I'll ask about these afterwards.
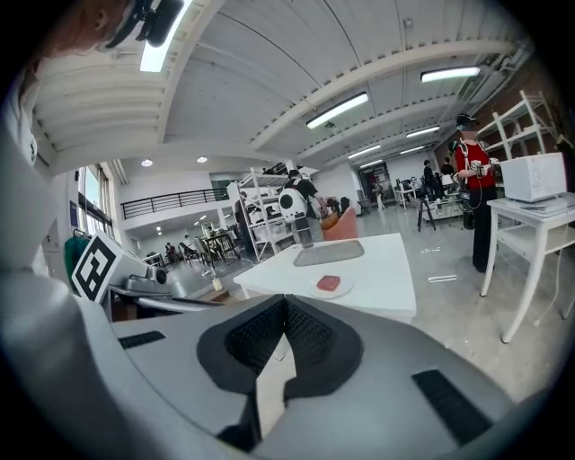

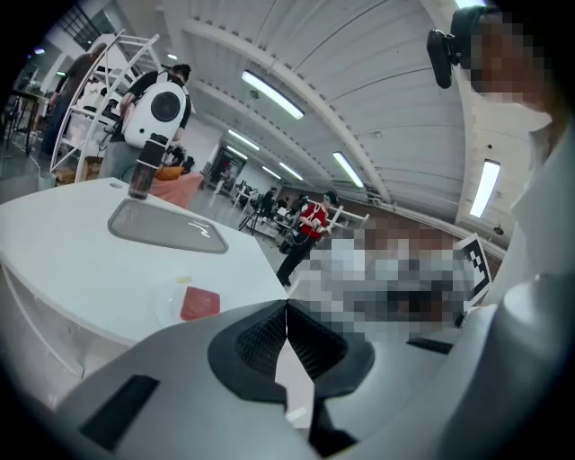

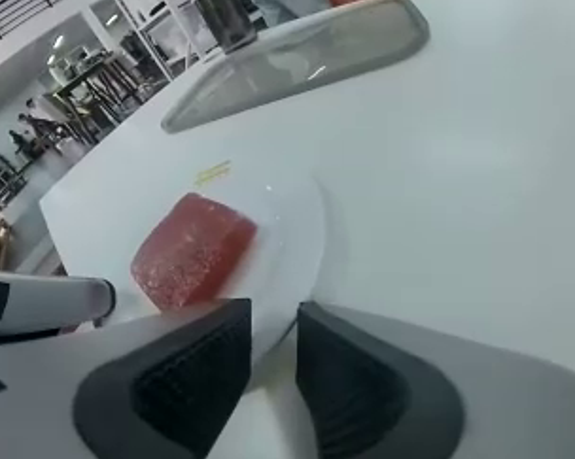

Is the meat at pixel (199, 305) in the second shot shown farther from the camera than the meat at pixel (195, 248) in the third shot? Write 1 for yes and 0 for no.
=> 1
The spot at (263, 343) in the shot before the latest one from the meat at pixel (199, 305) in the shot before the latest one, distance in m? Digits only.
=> 0.18
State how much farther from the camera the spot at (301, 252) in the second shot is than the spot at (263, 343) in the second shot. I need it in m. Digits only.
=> 1.88
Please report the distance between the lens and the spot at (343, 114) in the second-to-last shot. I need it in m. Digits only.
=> 1.80
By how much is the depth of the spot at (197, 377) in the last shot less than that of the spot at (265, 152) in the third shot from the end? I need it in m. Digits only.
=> 3.25
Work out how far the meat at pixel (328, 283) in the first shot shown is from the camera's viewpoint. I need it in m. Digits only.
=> 0.42
